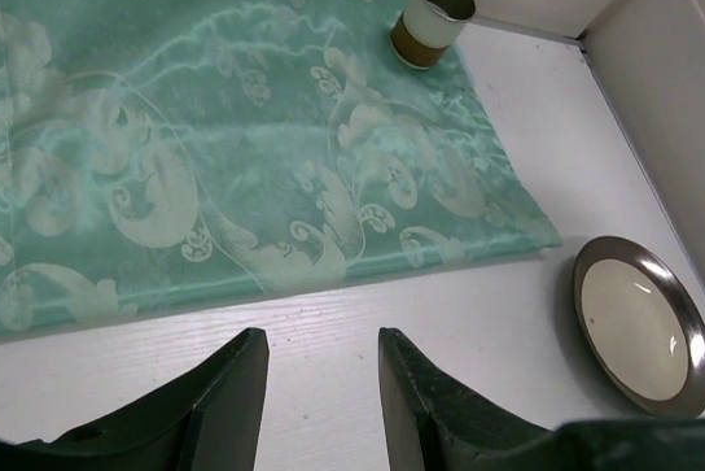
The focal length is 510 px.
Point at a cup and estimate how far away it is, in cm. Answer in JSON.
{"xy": [441, 7], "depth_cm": 59.1}
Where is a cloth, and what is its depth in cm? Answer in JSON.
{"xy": [196, 134], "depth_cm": 44.8}
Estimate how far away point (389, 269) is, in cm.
47.3
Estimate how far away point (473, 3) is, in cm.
58.4
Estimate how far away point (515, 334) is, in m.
0.522
